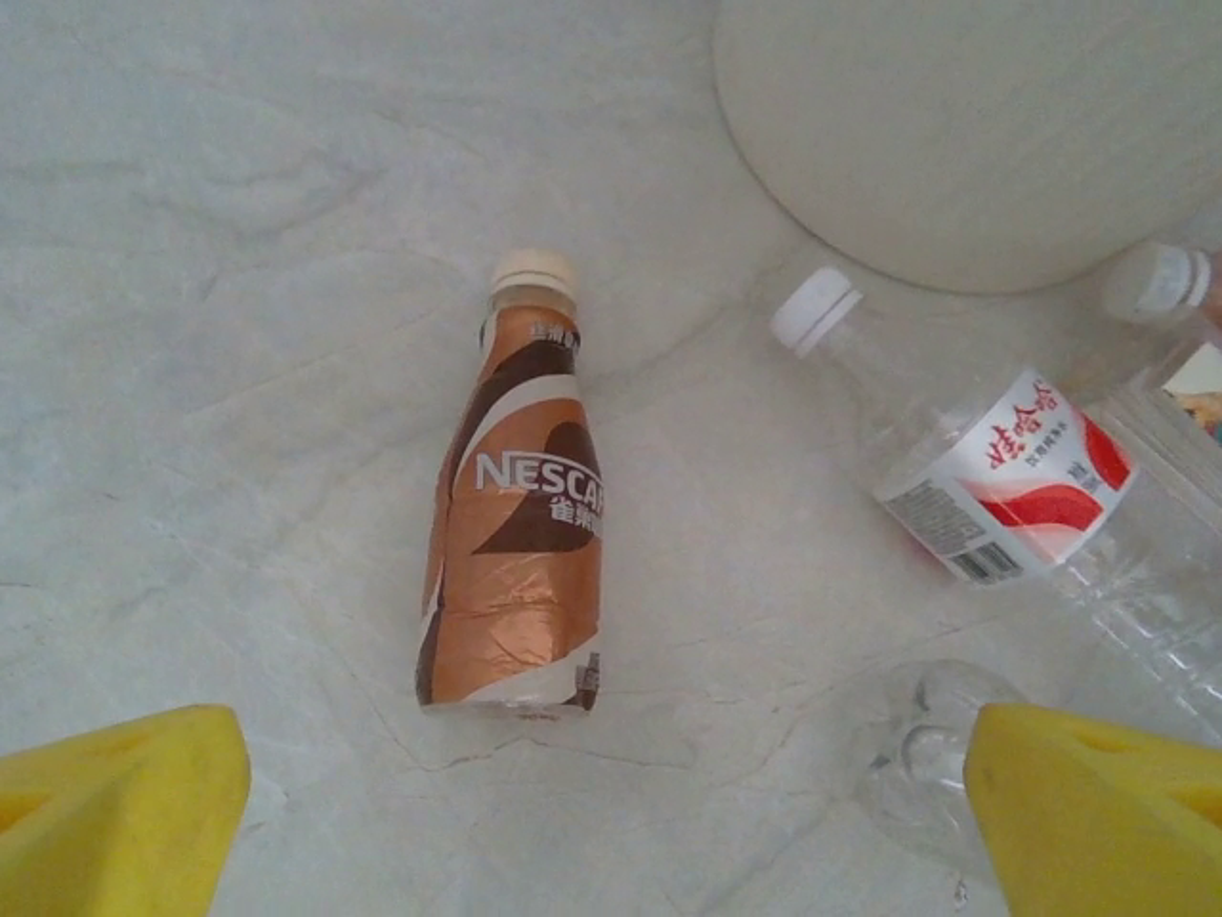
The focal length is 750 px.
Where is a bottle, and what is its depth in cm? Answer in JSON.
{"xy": [516, 549], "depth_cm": 21.8}
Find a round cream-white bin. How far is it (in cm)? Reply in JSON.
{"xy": [974, 144], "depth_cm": 22.6}
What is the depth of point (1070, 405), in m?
0.24
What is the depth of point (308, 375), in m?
0.29
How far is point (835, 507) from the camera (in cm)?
29.1
